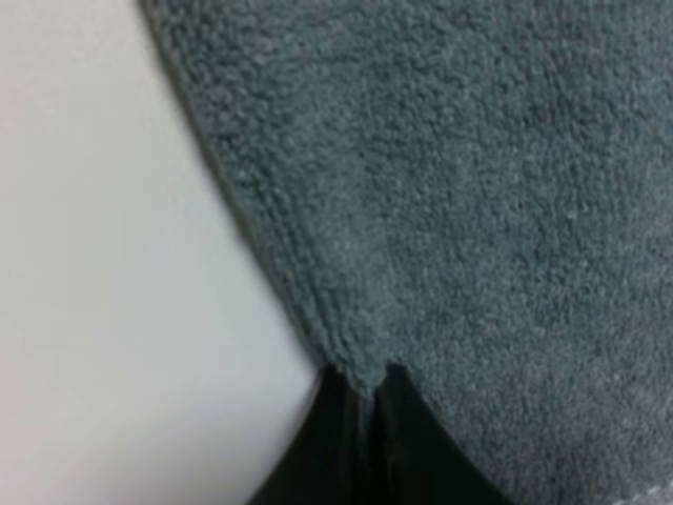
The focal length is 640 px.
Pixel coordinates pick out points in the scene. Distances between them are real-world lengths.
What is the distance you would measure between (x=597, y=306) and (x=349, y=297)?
4.9 cm

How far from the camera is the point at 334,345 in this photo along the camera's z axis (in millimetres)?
111

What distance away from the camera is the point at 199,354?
11.3cm

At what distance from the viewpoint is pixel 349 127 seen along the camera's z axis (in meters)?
0.108

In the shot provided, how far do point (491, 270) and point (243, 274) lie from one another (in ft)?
0.148

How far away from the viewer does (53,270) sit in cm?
10.5

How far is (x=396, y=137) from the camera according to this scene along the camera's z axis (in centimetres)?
11.0

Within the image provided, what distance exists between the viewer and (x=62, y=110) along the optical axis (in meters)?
0.100

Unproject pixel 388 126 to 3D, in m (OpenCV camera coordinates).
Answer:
(0.008, -0.021, 0.109)

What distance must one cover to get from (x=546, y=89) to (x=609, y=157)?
1.7cm

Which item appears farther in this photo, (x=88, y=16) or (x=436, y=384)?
(x=436, y=384)

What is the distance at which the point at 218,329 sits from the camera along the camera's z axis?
11.2 cm

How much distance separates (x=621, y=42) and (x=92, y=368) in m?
0.107

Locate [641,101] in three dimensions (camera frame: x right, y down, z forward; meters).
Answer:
(0.054, -0.027, 0.115)

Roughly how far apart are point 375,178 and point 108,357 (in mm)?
55

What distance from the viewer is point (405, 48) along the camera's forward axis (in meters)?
0.106

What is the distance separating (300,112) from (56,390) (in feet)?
0.205

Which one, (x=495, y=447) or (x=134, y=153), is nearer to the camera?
(x=134, y=153)

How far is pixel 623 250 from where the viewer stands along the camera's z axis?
4.76 inches

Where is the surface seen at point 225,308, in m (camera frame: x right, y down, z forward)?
(-0.020, 0.010, 0.112)
